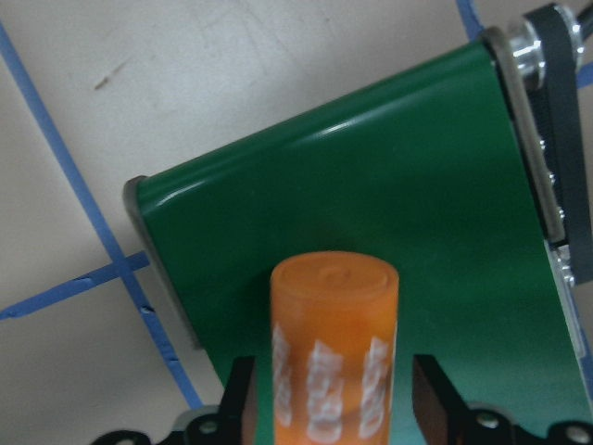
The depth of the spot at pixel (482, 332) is 17.7 cm.
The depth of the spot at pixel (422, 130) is 15.9 cm.
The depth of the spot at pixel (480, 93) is 15.3 cm.
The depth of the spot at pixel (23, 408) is 31.8 cm.
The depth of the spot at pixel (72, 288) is 28.3 cm.
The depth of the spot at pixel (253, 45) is 22.8 cm.
